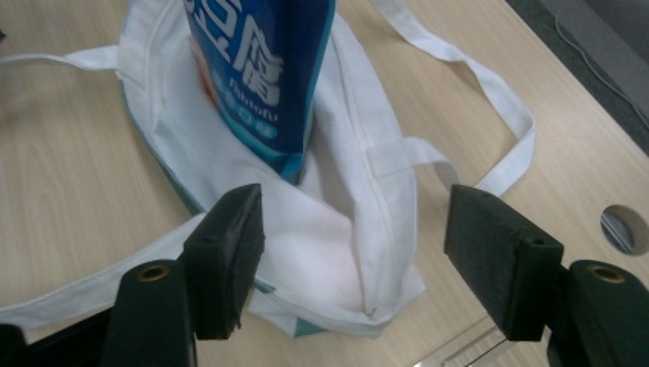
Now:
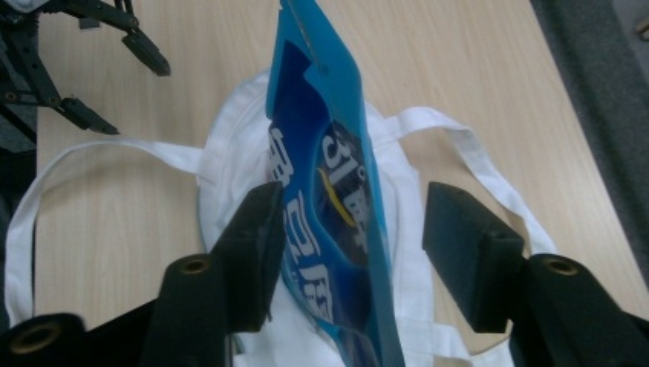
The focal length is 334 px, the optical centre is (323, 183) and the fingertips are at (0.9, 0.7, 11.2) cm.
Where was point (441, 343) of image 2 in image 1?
[417, 152]
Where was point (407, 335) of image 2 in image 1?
[381, 160]
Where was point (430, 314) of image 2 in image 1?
[398, 133]
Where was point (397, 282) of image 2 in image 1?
[354, 113]
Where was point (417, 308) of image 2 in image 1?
[382, 132]
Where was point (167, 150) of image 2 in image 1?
[78, 56]
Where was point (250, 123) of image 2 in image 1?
[168, 25]
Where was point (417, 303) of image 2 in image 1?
[381, 128]
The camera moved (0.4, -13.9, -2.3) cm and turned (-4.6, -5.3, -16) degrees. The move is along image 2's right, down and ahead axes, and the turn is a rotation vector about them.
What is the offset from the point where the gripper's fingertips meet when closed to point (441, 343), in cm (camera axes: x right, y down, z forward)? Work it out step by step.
Same point in image 1: (417, 152)
Lens distortion: small
Without the rotation = (417, 152) rotated by (4.6, 5.3, 16) degrees = (461, 156)
Parallax in y = 156 − 343 = -187 px
Pixels from centre = 156 − 183 = -27 px
Depth = (focal length × move down − pixels from centre × move ahead) / parallax = (334 × (-13.9) − (-27) × (-2.3)) / (-187) = (-4642.6 − 62.1) / (-187) = -4704.7 / (-187) = 25.2 cm
Right of the camera = (x − centre x) × depth / focal length = (441 − 323) × 25.2 / 334 = 8.9 cm
Down from the camera = (y − centre y) × depth / focal length = (343 − 183) × 25.2 / 334 = 12.1 cm
From the fingertips = (right, down, depth) − fingertips = (8.9, 12.1, 25.2) − (0.9, 0.7, 11.2) = (8.0, 11.4, 14.0) cm
Would closing now pinch that exact spot? no
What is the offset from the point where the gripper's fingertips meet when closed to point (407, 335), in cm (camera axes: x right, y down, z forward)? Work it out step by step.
Same point in image 1: (381, 160)
Lens distortion: small
Without the rotation = (381, 160) rotated by (4.6, 5.3, 16) degrees = (422, 154)
Parallax in y = 154 − 335 = -181 px
Pixels from centre = 154 − 183 = -29 px
Depth = (focal length × move down − pixels from centre × move ahead) / parallax = (334 × (-13.9) − (-29) × (-2.3)) / (-181) = (-4642.6 − 66.7) / (-181) = -4709.3 / (-181) = 26.0 cm
Right of the camera ≈ 6.6 cm
Down from the camera ≈ 12.0 cm
From the fingertips = (right, down, depth) − fingertips = (6.6, 12.0, 26.0) − (0.9, 0.7, 11.2) = (5.7, 11.3, 14.8) cm
Would closing now pinch that exact spot? no
